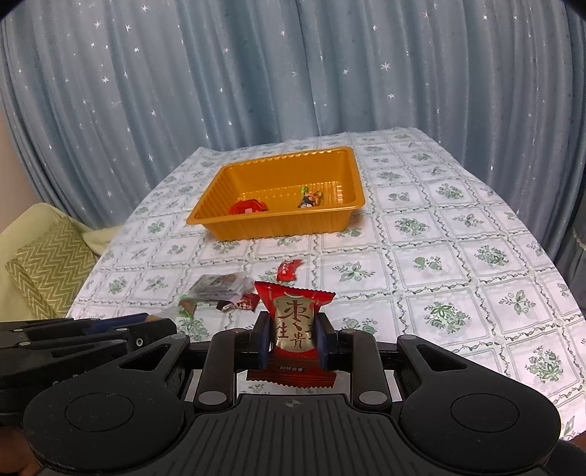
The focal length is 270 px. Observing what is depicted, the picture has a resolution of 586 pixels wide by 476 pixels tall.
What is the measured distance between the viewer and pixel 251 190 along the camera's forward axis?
1.864 ft

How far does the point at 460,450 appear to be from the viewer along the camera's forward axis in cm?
3.5

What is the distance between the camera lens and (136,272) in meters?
0.442

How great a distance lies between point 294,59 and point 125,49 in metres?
0.635

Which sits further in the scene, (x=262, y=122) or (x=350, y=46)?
(x=262, y=122)

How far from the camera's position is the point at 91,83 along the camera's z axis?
722 mm

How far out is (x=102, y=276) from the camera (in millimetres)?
452

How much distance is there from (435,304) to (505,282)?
0.109m

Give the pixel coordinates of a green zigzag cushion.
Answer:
[48,260]

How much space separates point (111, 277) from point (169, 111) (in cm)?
69.2

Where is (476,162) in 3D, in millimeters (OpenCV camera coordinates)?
(711, -351, 845)

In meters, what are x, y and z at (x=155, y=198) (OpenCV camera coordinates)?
(-0.380, -0.152, 0.682)

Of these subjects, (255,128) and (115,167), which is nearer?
(255,128)

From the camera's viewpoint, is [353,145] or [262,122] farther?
[262,122]

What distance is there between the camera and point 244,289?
332 mm

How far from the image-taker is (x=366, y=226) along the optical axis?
1.367 ft

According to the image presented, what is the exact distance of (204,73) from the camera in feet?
2.471

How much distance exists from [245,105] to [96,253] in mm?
953
